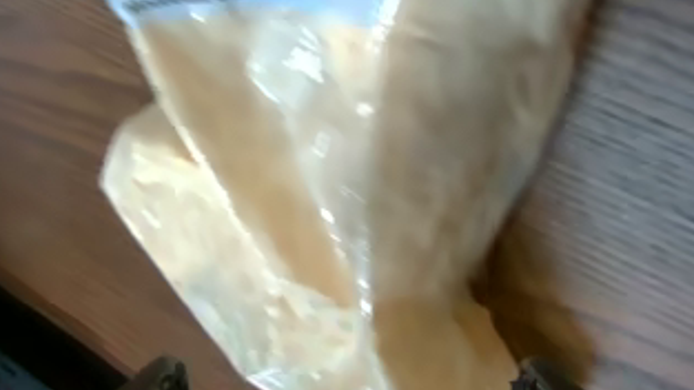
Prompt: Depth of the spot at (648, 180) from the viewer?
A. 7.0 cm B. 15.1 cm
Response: B.

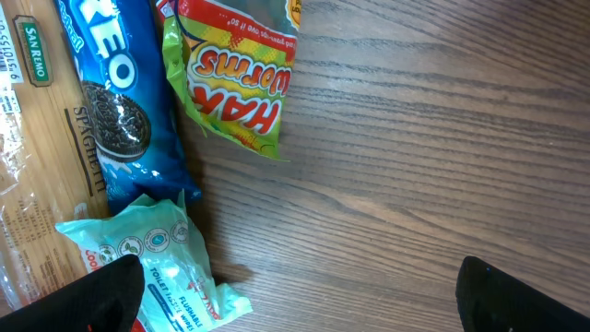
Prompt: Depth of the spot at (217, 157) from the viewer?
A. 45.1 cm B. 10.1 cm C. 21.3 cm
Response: C.

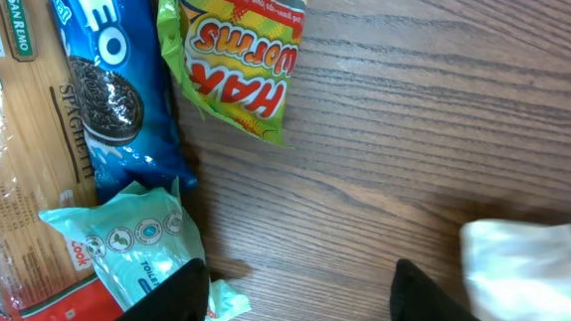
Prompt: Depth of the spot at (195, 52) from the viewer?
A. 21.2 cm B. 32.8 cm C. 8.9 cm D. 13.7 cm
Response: D.

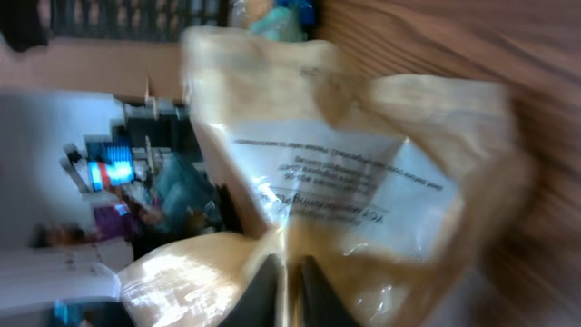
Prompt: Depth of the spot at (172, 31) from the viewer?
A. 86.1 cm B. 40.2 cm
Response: B.

